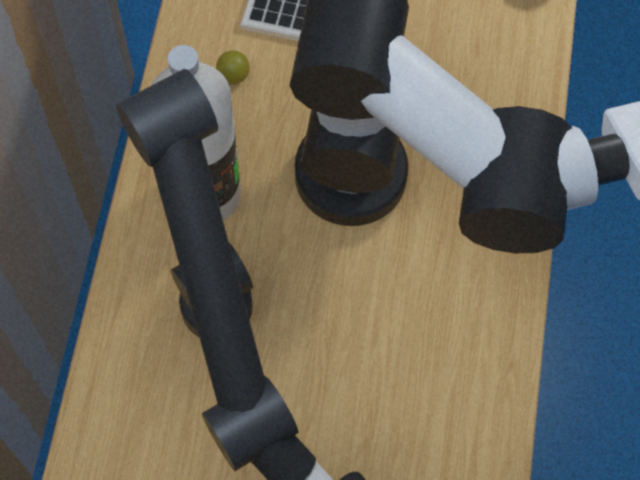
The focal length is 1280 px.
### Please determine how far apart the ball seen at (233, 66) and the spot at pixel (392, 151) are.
Straight line: 0.28 metres.

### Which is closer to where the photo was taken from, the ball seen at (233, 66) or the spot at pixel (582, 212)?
The ball seen at (233, 66), it seems.

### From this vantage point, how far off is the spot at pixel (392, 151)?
Somewhere near 1.43 metres.

